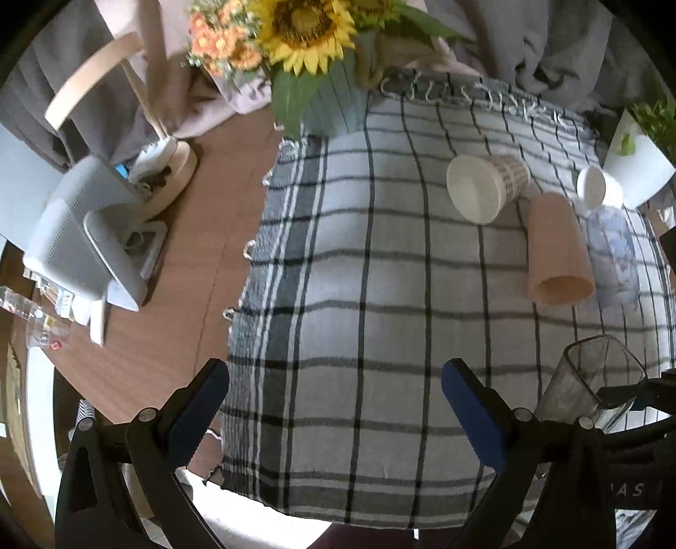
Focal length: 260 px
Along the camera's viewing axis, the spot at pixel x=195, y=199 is 35 cm out.
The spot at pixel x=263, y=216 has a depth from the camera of 30 cm.
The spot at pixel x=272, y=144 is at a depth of 36 cm.
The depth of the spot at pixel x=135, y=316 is 29 cm.
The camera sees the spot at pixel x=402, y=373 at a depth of 21 cm.
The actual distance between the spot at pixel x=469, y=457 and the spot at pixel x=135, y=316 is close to 44 cm.
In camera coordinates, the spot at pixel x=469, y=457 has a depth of 17 cm.
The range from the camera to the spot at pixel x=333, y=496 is 18 cm.
